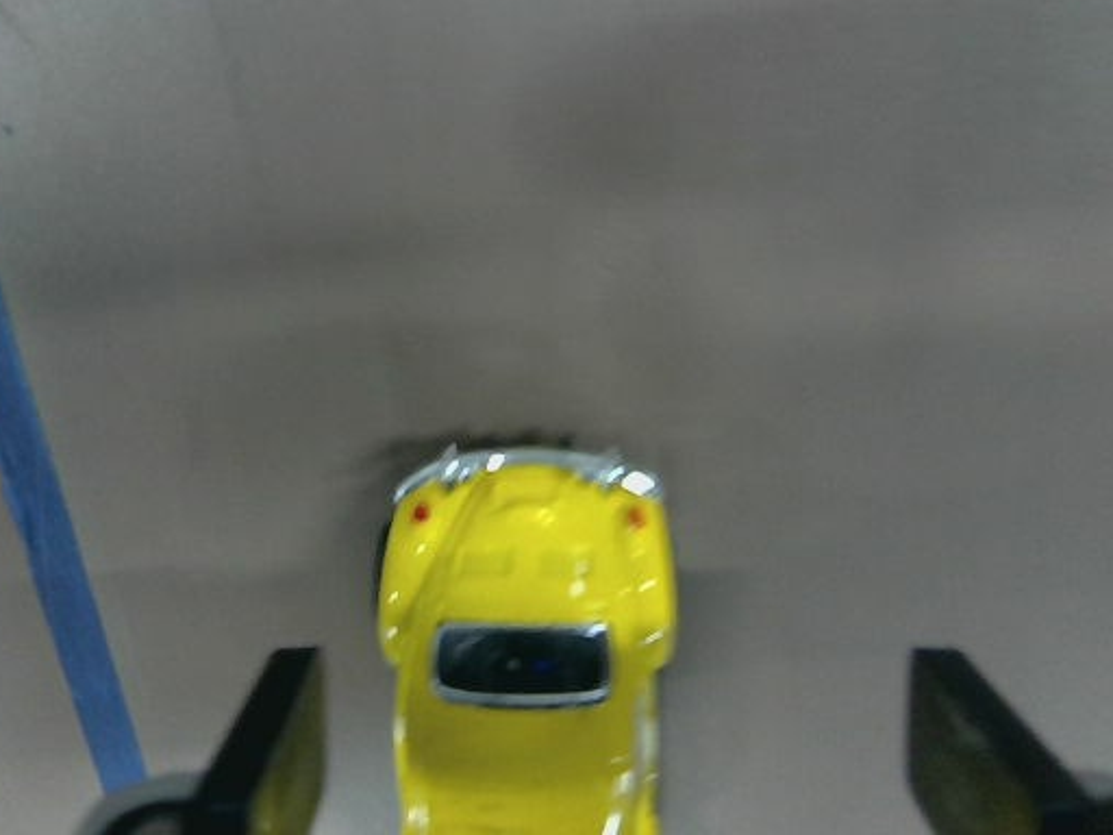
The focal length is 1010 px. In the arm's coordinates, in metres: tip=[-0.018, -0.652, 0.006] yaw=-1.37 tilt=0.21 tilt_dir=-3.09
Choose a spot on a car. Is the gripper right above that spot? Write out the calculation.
Car: pixel (527, 575)
Going straight down, the gripper lands at: (608, 678)
Gap right in the picture ≈ -0.012 m
Gap up in the picture ≈ 0.025 m
Picture right, in the arm's axes = (cos(yaw), sin(yaw)) = (cos(-1.37), sin(-1.37)) = (0.199, -0.980)
Picture up, in the arm's axes = (-sin(yaw), cos(yaw)) = (0.980, 0.199)
Move = gap right · picture right + gap up · picture up = -0.012 · (0.199, -0.980) + 0.025 · (0.980, 0.199) = (0.022, 0.017) m
Target = tip + move = (-0.018, -0.652) + (0.022, 0.017) = (0.004, -0.635) m
Distance to move = √(0.022² + 0.017²) = 0.028 m
Lined up (within 0.02 m)? 0.028 ≥ 0.02, so no
